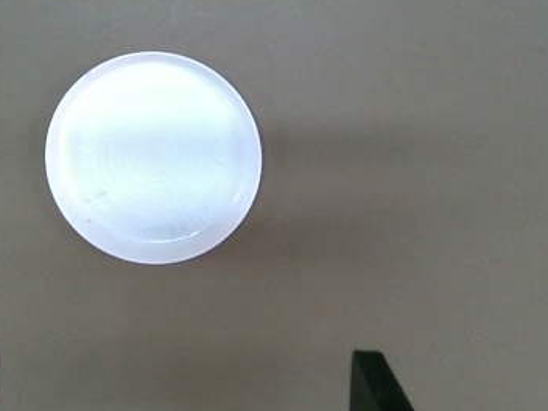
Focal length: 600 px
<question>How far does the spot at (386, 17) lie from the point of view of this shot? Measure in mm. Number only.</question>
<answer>506</answer>
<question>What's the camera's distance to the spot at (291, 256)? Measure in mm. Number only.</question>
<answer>555</answer>
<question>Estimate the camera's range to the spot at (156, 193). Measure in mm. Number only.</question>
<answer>526</answer>
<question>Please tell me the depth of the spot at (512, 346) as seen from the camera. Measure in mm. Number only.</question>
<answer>595</answer>
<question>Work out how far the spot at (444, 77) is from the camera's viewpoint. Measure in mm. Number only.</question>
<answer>524</answer>
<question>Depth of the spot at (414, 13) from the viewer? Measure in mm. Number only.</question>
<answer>507</answer>
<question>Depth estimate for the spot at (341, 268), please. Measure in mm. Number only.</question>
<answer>562</answer>
